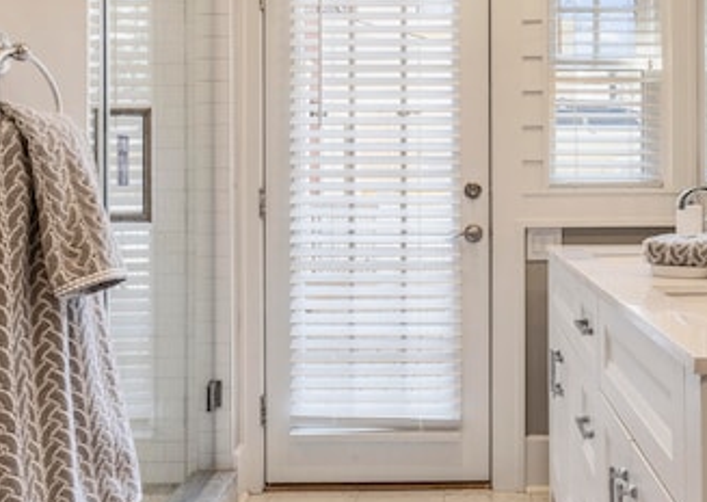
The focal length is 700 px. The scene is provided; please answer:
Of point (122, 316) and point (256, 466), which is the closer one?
point (122, 316)

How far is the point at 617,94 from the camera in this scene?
7.35ft

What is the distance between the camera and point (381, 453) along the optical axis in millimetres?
2486

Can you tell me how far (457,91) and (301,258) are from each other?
0.77 m

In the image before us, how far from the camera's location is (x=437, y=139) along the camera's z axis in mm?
2344

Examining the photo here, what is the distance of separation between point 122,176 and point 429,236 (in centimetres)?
95

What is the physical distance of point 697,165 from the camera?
2179 mm

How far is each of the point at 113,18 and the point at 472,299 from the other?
1.37 metres

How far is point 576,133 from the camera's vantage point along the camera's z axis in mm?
2274

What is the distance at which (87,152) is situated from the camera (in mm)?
1192

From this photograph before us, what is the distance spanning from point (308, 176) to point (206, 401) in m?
0.80

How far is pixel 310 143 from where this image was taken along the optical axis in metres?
2.42

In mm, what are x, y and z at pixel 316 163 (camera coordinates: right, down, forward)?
(-115, -301, 2419)

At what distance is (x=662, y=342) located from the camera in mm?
866

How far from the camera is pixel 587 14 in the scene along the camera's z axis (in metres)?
2.23

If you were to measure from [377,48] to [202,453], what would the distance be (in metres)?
1.44

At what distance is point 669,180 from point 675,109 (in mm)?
242

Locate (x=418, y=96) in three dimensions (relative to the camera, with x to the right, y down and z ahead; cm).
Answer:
(22, -52, 234)

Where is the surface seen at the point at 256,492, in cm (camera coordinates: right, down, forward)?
(-31, 80, 254)
